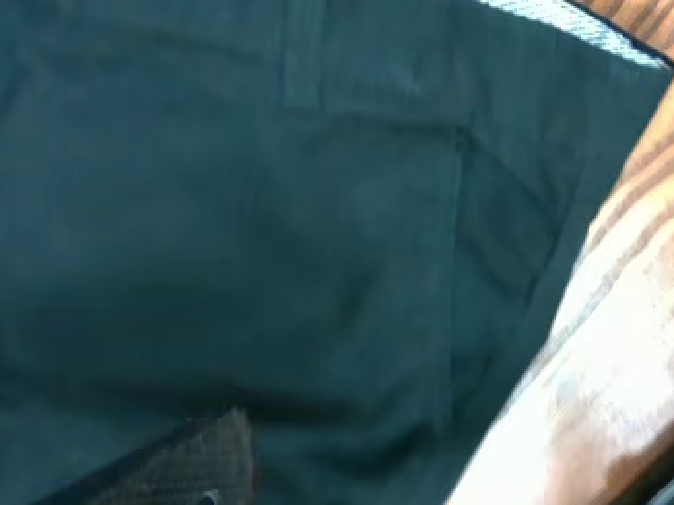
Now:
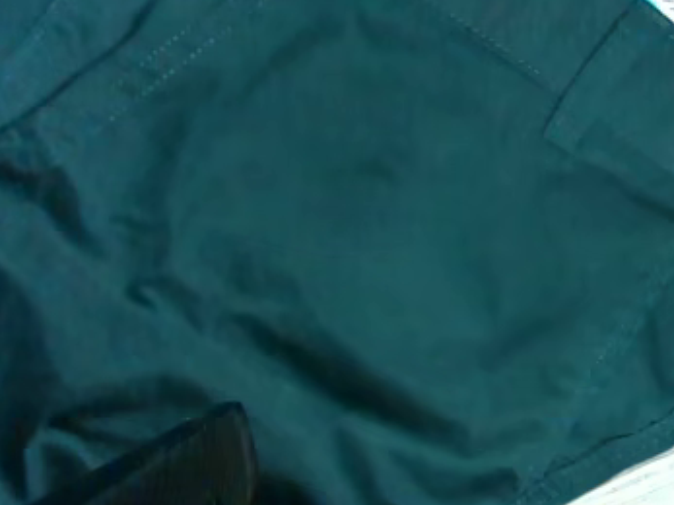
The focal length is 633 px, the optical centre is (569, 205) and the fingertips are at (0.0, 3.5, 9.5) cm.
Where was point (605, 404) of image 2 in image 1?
[464, 326]
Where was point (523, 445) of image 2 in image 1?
[413, 397]
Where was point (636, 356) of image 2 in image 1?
[466, 272]
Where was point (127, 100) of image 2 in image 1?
out of view
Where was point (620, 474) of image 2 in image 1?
[521, 387]
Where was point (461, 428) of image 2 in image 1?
[352, 403]
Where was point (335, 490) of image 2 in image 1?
out of view
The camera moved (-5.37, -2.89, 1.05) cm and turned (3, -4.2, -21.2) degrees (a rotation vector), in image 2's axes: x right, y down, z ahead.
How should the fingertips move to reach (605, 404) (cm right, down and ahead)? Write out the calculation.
Same point in image 1: (464, 326)
Lens distortion: small
Corrected for the turn = (464, 326) rotated by (-3, 4.2, 21.2) degrees = (467, 321)
Disparity in x = 467 - 605 = -138 px
Pixels from centre = 467 - 569 = -102 px
Depth = (focal length * move right - pixels from centre * move ahead) / disparity = (633 * (-5.37) - (-102) * 1.05) / (-138) = (-3399.21 - (-107.1)) / (-138) = -3292.11 / (-138) = 23.9 cm
Right of the camera = (x - centre x) * depth / focal length = (605 - 569) * 23.9 / 633 = 1.4 cm
Down from the camera = (y - centre y) * depth / focal length = (404 - 205) * 23.9 / 633 = 7.5 cm
Offset = (right, down, depth) - fingertips = (1.4, 7.5, 23.9) - (0.0, 3.5, 9.5) = (1.4, 4.0, 14.4) cm
Is that point where the fingertips would close? no
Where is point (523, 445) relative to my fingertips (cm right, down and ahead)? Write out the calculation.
Same point in image 1: (413, 397)
Lens distortion: small
Corrected for the turn = (413, 397) rotated by (-3, 4.2, 21.2) degrees = (394, 368)
Disparity in x = 394 - 523 = -129 px
Pixels from centre = 394 - 569 = -175 px
Depth = (focal length * move right - pixels from centre * move ahead) / disparity = (633 * (-5.37) - (-175) * 1.05) / (-129) = (-3399.21 - (-183.75)) / (-129) = -3215.46 / (-129) = 24.9 cm
Right of the camera = (x - centre x) * depth / focal length = (523 - 569) * 24.9 / 633 = -1.8 cm
Down from the camera = (y - centre y) * depth / focal length = (445 - 205) * 24.9 / 633 = 9.4 cm
Offset = (right, down, depth) - fingertips = (-1.8, 9.4, 24.9) - (0.0, 3.5, 9.5) = (-1.8, 5.9, 15.4) cm
Is that point where the fingertips would close? no
